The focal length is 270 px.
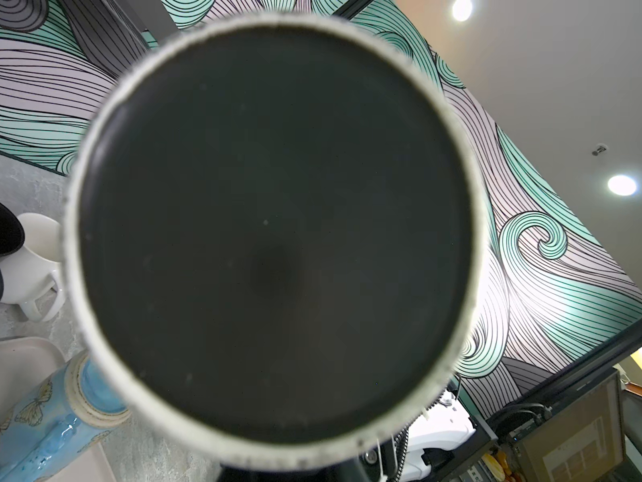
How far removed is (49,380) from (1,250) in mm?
168

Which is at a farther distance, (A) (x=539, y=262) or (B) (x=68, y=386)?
(A) (x=539, y=262)

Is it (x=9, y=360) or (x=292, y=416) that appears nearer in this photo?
(x=292, y=416)

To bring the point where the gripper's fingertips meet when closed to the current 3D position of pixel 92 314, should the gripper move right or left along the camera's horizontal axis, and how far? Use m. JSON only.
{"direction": "left", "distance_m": 0.036}

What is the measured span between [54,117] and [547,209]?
1.18 m

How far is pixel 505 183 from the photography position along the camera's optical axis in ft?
2.56

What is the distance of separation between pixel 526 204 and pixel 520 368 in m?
0.41

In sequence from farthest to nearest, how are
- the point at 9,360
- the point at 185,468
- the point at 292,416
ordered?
1. the point at 185,468
2. the point at 9,360
3. the point at 292,416

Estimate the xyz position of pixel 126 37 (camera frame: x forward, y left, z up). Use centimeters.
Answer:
(48.7, 37.5, 36.7)

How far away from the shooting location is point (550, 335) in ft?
2.58

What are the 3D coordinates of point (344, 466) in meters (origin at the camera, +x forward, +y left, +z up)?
(0.058, -0.005, -0.046)

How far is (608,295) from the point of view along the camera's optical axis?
79.3cm

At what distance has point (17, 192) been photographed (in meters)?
0.42

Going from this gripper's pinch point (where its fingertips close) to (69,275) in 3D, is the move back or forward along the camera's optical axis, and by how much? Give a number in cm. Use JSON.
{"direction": "back", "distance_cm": 4.2}

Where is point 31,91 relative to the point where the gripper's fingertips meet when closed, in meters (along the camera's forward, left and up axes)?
(0.344, 0.517, 0.308)

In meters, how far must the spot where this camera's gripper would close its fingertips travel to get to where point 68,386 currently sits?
0.28

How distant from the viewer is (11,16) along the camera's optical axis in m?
0.36

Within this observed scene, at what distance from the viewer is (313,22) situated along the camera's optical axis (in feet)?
0.23

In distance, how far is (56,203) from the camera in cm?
49.1

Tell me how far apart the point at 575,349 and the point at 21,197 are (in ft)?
4.27

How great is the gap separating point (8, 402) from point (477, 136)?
101.7 cm

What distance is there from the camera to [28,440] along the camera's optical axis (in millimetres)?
216

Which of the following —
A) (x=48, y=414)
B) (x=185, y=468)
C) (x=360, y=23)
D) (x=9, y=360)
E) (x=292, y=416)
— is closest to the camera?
(x=292, y=416)

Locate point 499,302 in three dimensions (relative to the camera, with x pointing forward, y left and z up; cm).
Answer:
(77.5, -47.0, -15.5)

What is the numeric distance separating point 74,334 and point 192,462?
11.03 inches

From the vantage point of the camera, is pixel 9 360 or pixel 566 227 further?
pixel 566 227

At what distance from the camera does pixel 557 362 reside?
0.79m
